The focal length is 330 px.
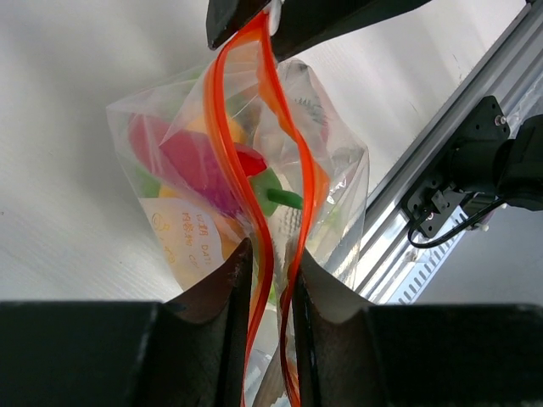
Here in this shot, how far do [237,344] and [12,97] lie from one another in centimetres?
25.0

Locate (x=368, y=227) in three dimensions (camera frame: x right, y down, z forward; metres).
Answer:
(0.109, 0.025, 0.382)

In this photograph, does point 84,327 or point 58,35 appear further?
point 58,35

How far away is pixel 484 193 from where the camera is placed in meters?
0.416

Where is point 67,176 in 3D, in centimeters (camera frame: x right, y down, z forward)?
(-15.8, -2.2, 25.1)

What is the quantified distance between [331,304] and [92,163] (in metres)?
0.243

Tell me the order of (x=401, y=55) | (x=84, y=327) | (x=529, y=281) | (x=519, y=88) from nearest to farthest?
(x=84, y=327)
(x=401, y=55)
(x=519, y=88)
(x=529, y=281)

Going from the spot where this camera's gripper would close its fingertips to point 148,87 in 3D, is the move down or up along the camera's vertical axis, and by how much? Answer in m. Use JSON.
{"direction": "up", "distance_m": 0.113}

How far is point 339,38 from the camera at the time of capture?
33.4cm

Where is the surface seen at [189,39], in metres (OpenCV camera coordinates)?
(-0.071, -0.139, 0.274)

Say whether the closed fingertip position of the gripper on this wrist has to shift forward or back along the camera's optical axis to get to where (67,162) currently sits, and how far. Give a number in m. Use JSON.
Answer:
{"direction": "forward", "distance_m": 0.100}

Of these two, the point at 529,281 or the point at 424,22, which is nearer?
the point at 424,22

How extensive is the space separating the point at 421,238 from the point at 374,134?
14.8cm

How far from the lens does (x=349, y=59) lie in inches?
13.45

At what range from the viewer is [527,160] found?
318 mm

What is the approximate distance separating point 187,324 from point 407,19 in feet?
1.396

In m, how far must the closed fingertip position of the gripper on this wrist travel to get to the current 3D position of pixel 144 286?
0.183

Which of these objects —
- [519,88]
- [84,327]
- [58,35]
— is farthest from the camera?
[519,88]

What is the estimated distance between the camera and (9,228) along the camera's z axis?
24.0 centimetres

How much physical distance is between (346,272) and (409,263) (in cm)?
9.6

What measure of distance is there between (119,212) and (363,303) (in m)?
0.240

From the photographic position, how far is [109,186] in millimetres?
264

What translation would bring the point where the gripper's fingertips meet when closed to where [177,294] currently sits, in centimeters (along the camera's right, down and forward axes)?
(-8.5, 6.2, 14.9)

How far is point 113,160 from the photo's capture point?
0.263 meters

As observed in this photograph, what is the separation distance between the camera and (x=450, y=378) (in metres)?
0.030

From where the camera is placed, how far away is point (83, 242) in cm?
26.1
